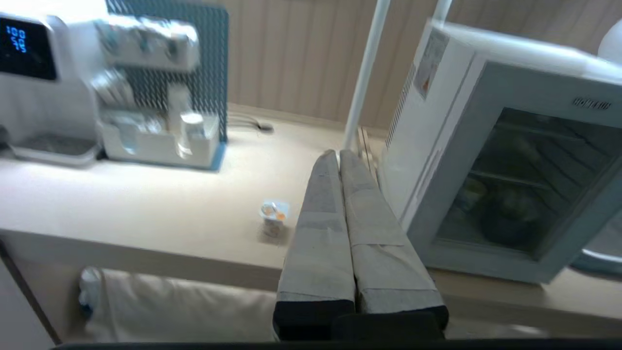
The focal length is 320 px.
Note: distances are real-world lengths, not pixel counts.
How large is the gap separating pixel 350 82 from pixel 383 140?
10.10 inches

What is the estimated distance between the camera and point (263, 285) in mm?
697

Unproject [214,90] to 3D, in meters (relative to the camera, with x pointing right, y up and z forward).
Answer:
(-0.279, 0.254, 0.908)

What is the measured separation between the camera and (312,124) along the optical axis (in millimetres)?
1220

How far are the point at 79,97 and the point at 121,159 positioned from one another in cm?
17.8

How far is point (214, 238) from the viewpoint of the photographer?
27.58 inches

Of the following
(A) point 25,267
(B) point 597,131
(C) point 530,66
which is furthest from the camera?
(A) point 25,267

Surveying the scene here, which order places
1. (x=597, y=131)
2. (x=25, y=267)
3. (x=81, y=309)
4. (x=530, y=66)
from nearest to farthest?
(x=530, y=66), (x=597, y=131), (x=25, y=267), (x=81, y=309)

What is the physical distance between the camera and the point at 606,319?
72.5 centimetres

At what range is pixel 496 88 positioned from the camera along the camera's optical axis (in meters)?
0.484

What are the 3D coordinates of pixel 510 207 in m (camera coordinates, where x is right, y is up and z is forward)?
(0.462, -0.065, 0.729)

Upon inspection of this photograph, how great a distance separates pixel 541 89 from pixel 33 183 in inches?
41.25

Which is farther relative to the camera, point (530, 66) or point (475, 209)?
point (475, 209)

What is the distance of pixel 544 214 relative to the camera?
699 millimetres

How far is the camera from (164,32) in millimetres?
725

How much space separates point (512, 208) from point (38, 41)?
1.106 meters

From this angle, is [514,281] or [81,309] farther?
[81,309]

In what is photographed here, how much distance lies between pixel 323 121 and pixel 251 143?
31.7 cm

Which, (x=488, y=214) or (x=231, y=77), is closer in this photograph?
(x=488, y=214)

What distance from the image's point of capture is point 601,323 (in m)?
0.736

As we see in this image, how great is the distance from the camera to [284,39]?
3.474 ft

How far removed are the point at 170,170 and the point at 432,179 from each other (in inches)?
26.38

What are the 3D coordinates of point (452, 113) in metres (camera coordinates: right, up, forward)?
(0.245, 0.113, 0.549)
